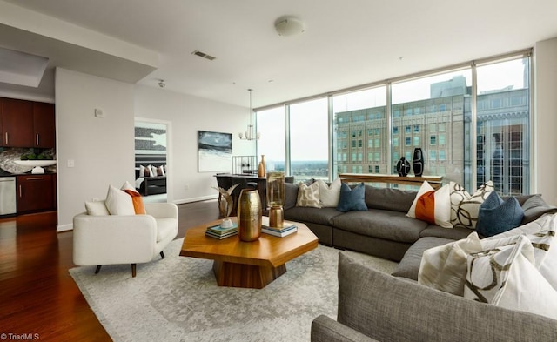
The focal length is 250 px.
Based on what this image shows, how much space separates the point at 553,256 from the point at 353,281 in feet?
2.08

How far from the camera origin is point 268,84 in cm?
579

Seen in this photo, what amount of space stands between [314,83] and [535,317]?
225 inches

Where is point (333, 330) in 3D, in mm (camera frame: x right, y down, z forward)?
(139, 400, 639)

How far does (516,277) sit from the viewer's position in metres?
0.65

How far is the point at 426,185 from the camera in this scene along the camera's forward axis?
9.55 feet

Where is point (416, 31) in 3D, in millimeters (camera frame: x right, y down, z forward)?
(1868, -1886, 3445)

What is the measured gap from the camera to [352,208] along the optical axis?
3.30m

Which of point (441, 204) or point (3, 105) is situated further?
point (3, 105)

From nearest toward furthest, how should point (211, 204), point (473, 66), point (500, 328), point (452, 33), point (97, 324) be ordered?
point (500, 328)
point (97, 324)
point (452, 33)
point (473, 66)
point (211, 204)

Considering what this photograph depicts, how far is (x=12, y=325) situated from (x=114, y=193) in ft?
3.77

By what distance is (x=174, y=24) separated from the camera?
321cm

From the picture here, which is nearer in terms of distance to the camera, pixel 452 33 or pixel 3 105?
pixel 452 33

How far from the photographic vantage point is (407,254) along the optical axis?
1.95 m

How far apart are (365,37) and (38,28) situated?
4.10m

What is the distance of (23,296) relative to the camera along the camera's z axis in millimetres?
2146

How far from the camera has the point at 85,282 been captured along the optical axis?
234 centimetres

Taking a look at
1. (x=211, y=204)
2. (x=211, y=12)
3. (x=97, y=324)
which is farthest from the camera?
(x=211, y=204)

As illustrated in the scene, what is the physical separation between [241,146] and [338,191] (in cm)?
502

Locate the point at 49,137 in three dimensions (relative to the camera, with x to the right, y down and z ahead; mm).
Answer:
(-5225, -773, 5797)

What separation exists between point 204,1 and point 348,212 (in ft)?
9.69

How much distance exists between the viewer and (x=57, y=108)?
394cm

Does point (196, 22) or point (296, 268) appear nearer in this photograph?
point (296, 268)
